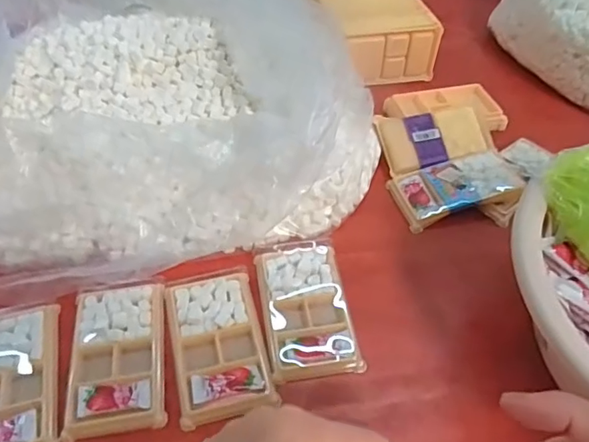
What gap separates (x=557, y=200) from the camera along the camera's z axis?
425 millimetres

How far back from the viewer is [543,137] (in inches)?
25.81

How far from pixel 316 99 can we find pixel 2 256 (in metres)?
0.34

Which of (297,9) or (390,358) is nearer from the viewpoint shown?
(390,358)

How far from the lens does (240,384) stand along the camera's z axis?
43.1cm

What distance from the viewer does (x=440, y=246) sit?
548 mm

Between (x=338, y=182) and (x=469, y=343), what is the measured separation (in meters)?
0.21

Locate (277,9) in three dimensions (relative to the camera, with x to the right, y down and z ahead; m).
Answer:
(-0.019, -0.233, 0.576)

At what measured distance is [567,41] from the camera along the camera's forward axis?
67.6 cm

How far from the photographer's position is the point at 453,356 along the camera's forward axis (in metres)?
0.46

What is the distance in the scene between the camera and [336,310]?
1.571ft

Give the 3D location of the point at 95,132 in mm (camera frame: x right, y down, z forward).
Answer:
(-208, -92, 546)

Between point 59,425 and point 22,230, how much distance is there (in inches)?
7.80

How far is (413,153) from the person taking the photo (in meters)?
0.61

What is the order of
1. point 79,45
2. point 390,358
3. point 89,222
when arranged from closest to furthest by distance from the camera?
point 390,358
point 89,222
point 79,45

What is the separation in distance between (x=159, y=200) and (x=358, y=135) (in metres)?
0.23

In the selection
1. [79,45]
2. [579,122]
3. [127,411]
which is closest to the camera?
[127,411]

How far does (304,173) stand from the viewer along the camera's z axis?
466mm

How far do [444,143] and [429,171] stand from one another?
5.6 cm

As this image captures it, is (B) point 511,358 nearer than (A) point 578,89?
Yes

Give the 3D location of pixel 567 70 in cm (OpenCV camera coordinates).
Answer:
(36.1, -19.9, 69.0)

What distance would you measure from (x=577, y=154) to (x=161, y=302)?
0.39 metres

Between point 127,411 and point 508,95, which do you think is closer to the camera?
point 127,411
